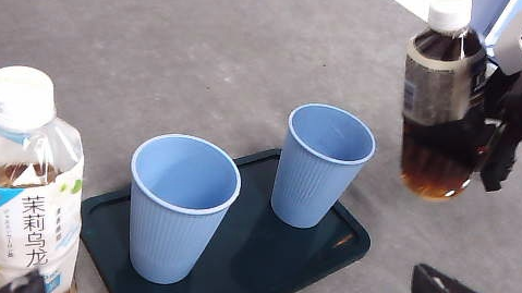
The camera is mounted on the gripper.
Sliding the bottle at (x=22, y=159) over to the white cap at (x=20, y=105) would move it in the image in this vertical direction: up.
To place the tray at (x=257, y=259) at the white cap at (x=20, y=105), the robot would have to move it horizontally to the left in the image.
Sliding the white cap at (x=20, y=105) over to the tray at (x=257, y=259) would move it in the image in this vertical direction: down.
